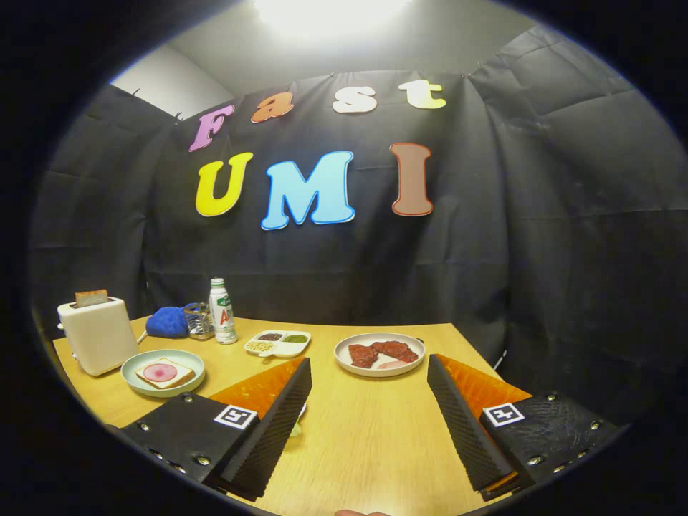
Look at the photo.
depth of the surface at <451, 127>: 52.5 centimetres
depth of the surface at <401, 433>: 17.6 centimetres
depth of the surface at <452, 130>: 52.5 centimetres
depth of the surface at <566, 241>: 43.5 centimetres
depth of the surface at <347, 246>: 62.7 centimetres
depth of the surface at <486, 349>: 52.8 centimetres
